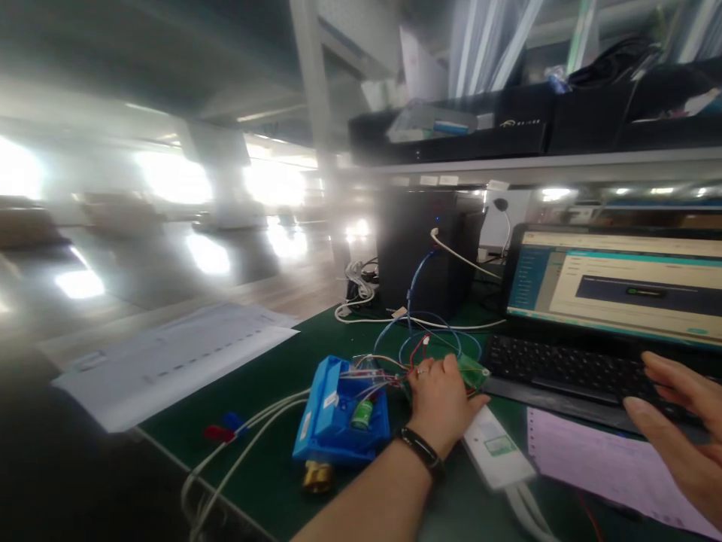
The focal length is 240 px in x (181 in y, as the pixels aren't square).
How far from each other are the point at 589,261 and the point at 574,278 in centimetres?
4.5

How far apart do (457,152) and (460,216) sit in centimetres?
14.6

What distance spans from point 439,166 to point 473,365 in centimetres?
46.4

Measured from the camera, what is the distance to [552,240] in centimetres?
36.6

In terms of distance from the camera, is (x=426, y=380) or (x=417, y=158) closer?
(x=426, y=380)

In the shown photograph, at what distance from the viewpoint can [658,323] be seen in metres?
0.307

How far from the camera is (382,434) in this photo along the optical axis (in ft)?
0.927

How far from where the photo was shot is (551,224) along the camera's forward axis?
14.14 inches

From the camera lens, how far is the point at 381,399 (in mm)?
339

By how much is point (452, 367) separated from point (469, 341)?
7.27 inches

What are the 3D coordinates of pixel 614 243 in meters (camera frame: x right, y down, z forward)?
(0.413, -0.060, 0.311)

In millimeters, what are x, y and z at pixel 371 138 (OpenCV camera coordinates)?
(22, -318, 440)

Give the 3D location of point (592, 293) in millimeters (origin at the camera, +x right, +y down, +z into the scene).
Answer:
(416, 54, 352)

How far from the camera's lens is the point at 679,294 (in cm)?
28.3

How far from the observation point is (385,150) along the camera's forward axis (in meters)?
0.438

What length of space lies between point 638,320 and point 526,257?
0.241 m

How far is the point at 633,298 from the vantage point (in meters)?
0.320

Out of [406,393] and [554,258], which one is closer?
[406,393]

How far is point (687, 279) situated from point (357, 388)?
21.97 inches

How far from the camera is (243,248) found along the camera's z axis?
850.1cm
